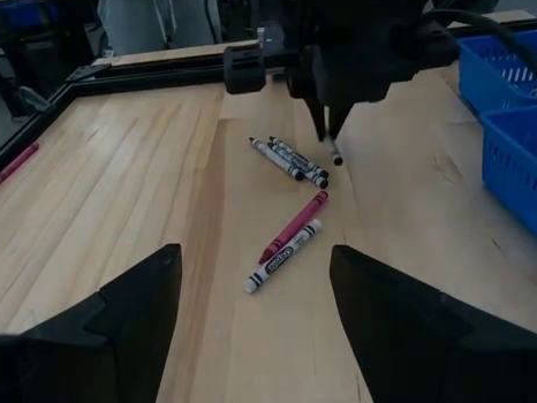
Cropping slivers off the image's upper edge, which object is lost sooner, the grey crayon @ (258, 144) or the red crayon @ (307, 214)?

the grey crayon

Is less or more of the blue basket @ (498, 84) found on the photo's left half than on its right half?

less

